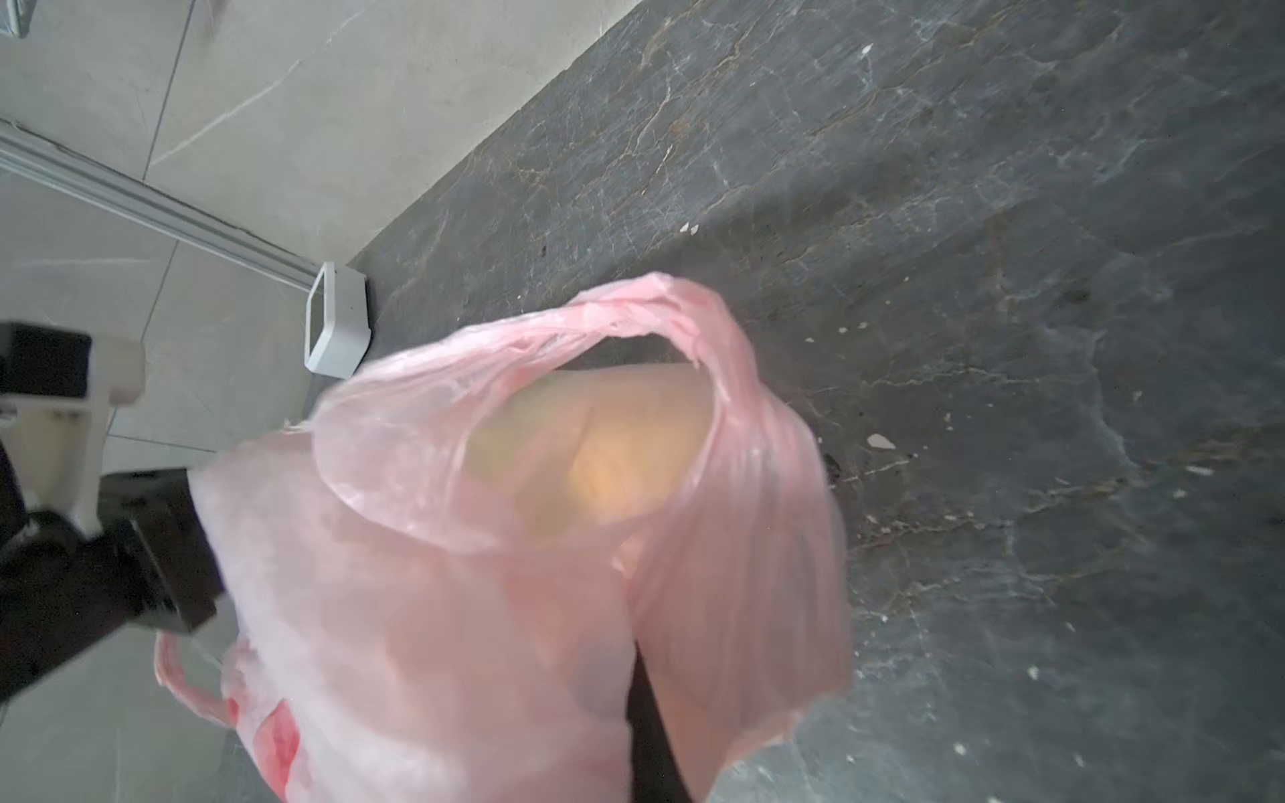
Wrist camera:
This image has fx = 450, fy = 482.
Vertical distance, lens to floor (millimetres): 194
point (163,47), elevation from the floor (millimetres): 230
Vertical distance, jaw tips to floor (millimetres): 112
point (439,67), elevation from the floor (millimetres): 59
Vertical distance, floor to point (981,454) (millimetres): 0
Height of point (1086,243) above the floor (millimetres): 0
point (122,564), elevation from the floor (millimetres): 166
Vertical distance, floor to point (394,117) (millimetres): 60
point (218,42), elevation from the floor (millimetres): 198
